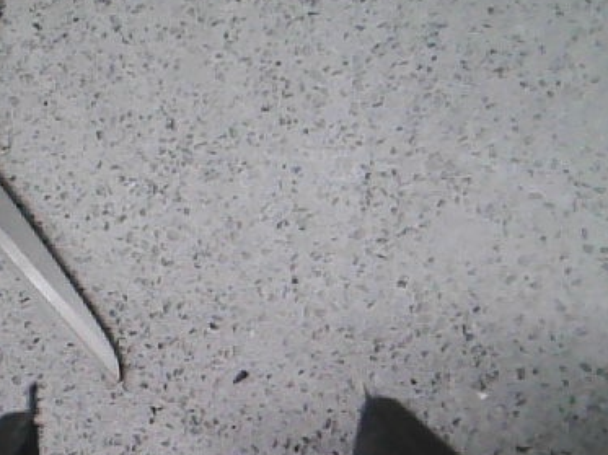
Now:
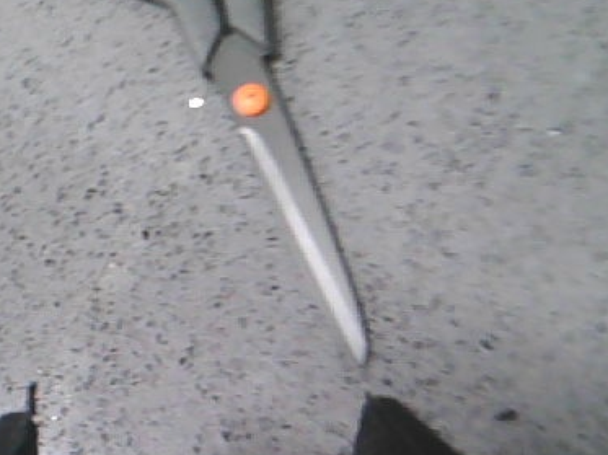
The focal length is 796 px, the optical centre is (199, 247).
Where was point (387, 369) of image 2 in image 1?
[142, 374]
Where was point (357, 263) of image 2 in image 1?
[99, 295]
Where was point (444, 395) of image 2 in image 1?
[190, 378]
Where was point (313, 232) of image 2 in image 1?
[53, 282]
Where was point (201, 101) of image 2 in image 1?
out of view
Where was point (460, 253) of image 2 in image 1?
[177, 260]
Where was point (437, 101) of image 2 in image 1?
[129, 143]
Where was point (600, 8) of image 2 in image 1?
[234, 30]
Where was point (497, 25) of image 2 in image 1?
[161, 67]
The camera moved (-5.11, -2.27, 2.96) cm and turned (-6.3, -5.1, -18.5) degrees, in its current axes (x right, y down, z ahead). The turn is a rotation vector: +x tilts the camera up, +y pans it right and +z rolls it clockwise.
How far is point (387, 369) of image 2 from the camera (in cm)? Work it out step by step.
Same point in image 1: (142, 374)
Lens distortion: small
Corrected for the turn = (142, 374) rotated by (6.3, 5.1, 18.5) degrees = (189, 274)
Disparity in x = 189 − 387 = -198 px
Pixels from centre = 189 − 199 = -10 px
Depth = (focal length × move right − pixels from centre × move ahead) / disparity = (796 × (-5.11) − (-10) × 2.96) / (-198) = (-4067.56 − (-29.6)) / (-198) = -4037.96 / (-198) = 20.4 cm
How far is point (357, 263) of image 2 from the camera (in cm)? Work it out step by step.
Same point in image 1: (99, 295)
Lens distortion: small
Corrected for the turn = (99, 295) rotated by (6.3, 5.1, 18.5) degrees = (173, 186)
Disparity in x = 173 − 357 = -184 px
Pixels from centre = 173 − 199 = -26 px
Depth = (focal length × move right − pixels from centre × move ahead) / disparity = (796 × (-5.11) − (-26) × 2.96) / (-184) = (-4067.56 − (-76.96)) / (-184) = -3990.6 / (-184) = 21.7 cm
